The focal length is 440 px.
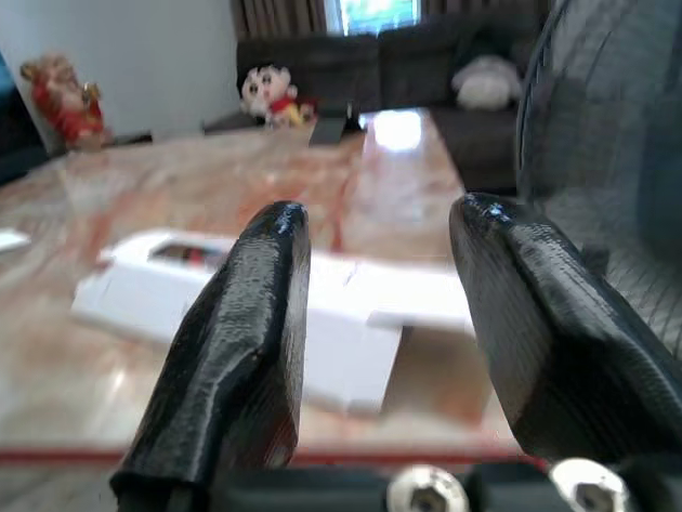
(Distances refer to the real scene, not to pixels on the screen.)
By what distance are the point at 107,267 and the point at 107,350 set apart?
85 millimetres

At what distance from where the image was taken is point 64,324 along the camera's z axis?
382mm

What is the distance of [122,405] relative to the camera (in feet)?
0.929

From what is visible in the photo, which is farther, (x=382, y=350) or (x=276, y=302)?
(x=382, y=350)

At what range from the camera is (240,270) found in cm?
6.4

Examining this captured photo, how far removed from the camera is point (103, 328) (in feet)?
1.192

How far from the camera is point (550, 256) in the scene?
64mm

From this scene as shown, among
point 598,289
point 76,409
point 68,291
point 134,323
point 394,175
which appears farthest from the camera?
point 394,175

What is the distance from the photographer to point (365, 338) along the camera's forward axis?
260mm

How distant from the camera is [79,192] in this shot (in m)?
0.785

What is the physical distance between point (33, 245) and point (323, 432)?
521mm

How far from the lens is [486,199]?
3.32 inches

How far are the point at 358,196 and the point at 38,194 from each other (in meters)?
0.645

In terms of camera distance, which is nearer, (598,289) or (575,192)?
(598,289)

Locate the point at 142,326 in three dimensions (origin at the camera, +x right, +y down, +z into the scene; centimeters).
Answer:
(-15.0, 5.3, 33.2)

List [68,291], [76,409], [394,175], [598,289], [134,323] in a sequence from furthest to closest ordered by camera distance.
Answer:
[394,175] > [68,291] > [134,323] > [76,409] > [598,289]

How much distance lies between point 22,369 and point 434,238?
36.1 cm

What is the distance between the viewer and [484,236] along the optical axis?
7.8cm

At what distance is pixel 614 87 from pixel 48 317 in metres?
0.478

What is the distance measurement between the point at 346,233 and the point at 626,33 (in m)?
0.287

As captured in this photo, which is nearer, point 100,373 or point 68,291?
point 100,373

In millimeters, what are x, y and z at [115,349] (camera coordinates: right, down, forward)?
(-174, 71, 338)

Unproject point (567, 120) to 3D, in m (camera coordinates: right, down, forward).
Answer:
(0.148, -0.089, 0.285)
